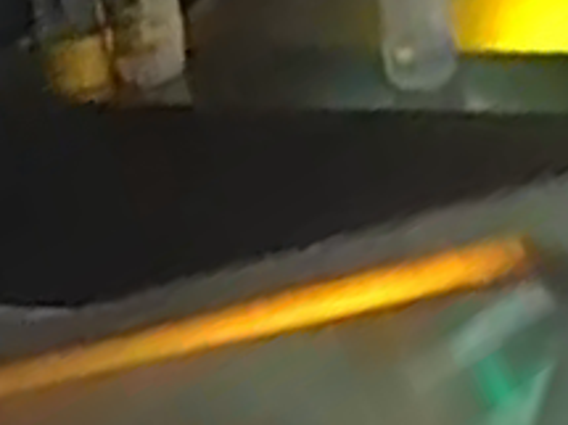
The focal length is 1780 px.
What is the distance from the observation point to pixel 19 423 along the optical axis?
1.520 meters

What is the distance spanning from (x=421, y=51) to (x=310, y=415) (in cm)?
59.9

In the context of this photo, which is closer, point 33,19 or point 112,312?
point 112,312

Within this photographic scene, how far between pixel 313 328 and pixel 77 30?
2.482ft

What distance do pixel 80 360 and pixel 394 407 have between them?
298 millimetres

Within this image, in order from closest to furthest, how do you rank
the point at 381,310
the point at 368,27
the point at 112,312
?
the point at 381,310, the point at 112,312, the point at 368,27

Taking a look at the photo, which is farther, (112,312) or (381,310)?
(112,312)

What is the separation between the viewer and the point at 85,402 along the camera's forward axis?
148.2 cm

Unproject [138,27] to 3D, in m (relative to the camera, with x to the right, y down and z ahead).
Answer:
(-0.161, -0.205, 1.964)

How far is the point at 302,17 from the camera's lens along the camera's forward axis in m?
2.052

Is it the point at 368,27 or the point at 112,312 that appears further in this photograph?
the point at 368,27

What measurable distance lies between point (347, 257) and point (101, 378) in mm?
266

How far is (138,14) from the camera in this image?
1.951 m

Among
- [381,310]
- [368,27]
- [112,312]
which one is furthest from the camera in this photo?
[368,27]

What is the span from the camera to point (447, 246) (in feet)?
4.067

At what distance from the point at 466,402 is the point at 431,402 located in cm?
2.7

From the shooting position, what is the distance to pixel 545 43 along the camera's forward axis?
281.8 centimetres

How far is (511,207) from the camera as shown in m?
1.192

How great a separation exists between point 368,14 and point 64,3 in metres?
0.349

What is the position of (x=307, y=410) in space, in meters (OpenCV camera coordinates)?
(0.018, 0.152, 1.372)

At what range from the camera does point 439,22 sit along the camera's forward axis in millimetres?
1869

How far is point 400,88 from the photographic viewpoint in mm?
1892

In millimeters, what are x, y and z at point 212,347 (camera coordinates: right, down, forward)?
(-57, 107, 1414)
